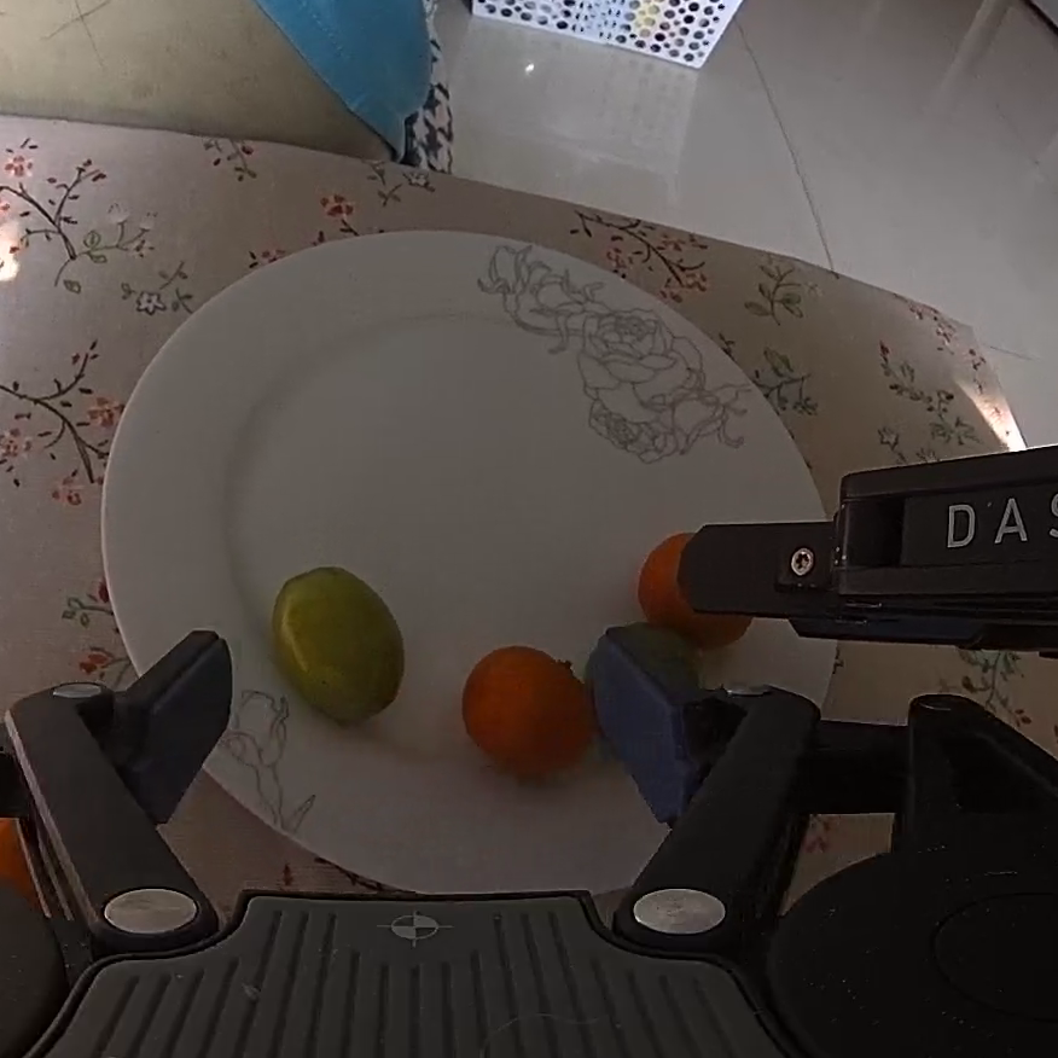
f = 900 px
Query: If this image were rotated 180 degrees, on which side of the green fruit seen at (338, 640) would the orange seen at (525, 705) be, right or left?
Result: left
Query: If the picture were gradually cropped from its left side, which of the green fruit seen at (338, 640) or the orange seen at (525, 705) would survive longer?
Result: the orange
